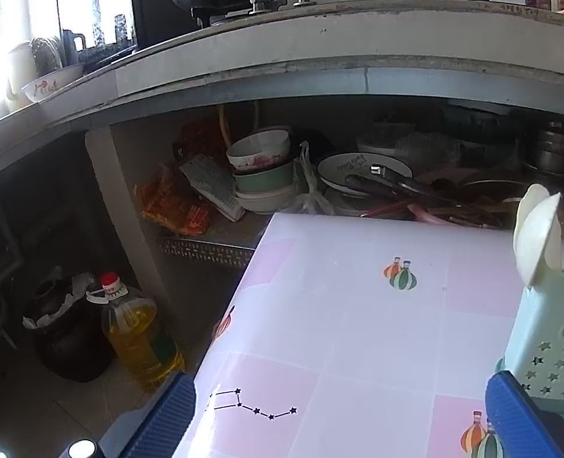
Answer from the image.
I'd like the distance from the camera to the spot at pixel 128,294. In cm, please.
80.4 centimeters
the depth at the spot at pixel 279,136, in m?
0.805 meters
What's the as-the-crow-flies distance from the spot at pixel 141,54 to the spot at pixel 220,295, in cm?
73.2 centimeters
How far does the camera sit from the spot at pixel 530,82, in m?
0.305 meters
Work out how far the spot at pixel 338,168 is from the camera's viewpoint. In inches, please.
30.9 inches
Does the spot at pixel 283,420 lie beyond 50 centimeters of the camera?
no
